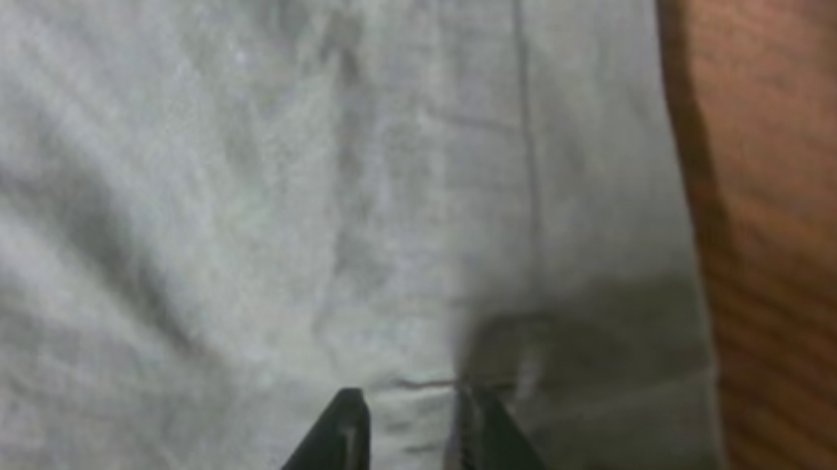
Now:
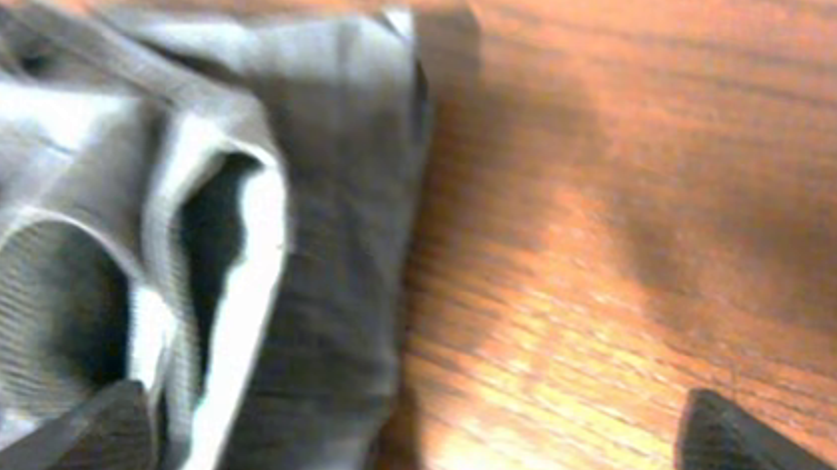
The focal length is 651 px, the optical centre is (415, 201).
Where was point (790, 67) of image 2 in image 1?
out of view
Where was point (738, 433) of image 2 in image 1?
on the gripper
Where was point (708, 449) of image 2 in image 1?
on the gripper
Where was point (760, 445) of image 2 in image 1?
on the gripper
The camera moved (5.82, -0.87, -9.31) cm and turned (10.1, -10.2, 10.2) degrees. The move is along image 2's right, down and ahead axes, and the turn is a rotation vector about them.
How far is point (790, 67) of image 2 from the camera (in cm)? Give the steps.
Same point in image 1: out of view, so can't triangulate
Depth by eye ~ 19.7 cm
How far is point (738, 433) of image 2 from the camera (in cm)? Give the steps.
Same point in image 1: it moves with the camera, so can't triangulate
Depth by eye ~ 7.9 cm
